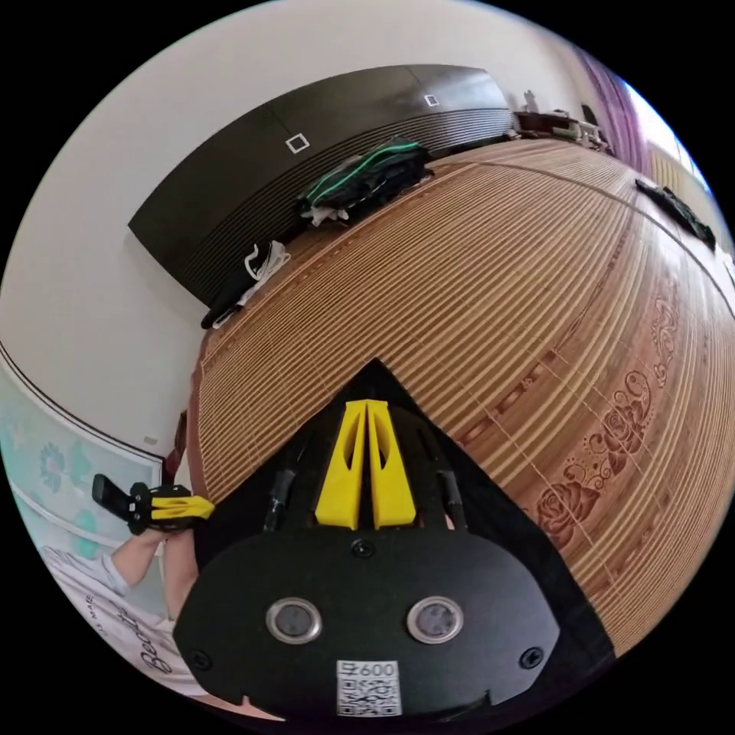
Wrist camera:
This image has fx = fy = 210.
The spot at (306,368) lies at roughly 36.8 cm from the camera.
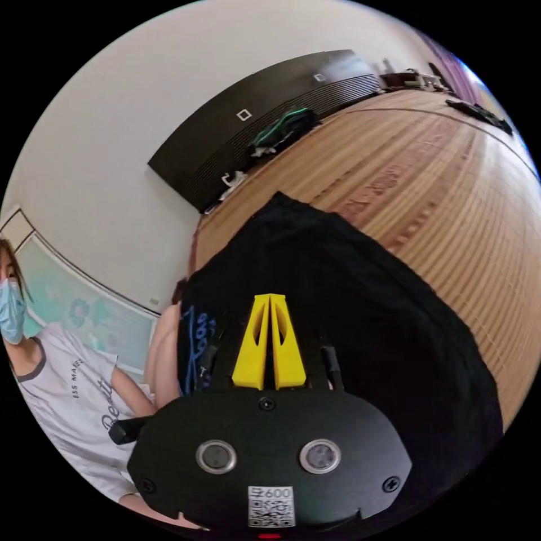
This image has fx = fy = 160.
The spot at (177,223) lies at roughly 151.5 cm from the camera.
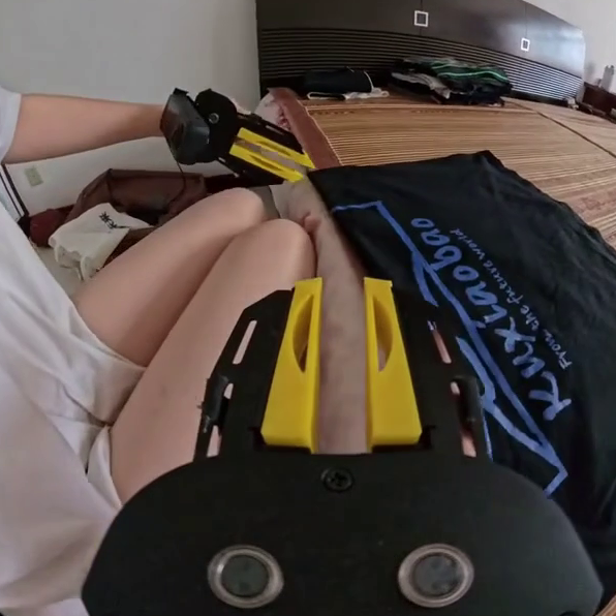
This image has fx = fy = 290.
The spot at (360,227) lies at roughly 44.1 cm from the camera.
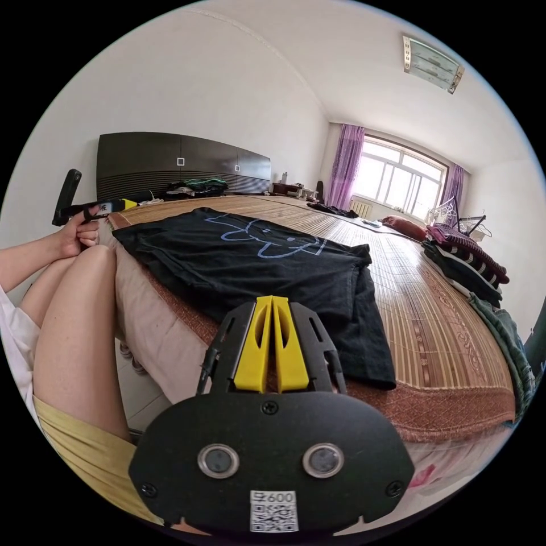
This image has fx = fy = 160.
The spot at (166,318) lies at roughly 22.4 cm from the camera.
